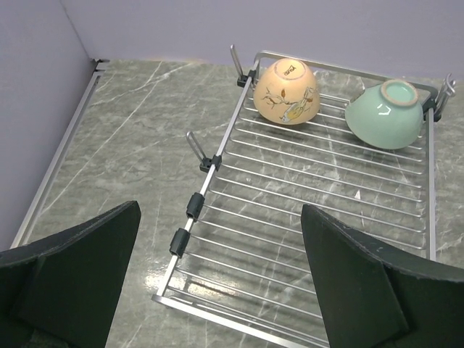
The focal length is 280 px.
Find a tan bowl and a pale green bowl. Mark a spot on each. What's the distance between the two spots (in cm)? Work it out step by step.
Tan bowl: pixel (286, 96), depth: about 43.2 cm
Pale green bowl: pixel (384, 116), depth: about 41.3 cm
Gap in the image plane: about 14.6 cm
Depth gap = 43.2 - 41.3 = 1.9 cm
Total distance = sqrt(gap in the image plane^2 + depth gap^2) = sqrt(14.6^2 + 1.9^2) = 14.7 cm
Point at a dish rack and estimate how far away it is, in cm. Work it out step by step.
Location: (241, 277)
Edges: (200, 188), (434, 220)
Size in pixels = sqrt((434 - 200)^2 + (220 - 188)^2) = 236 px
Real size: about 30.6 cm
Distance from the camera = focal length * real size / size in pixels = 280 * 30.6 / 236 = 36.3 cm
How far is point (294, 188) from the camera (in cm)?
45.8
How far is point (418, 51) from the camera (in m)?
0.535
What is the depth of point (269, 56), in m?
0.481
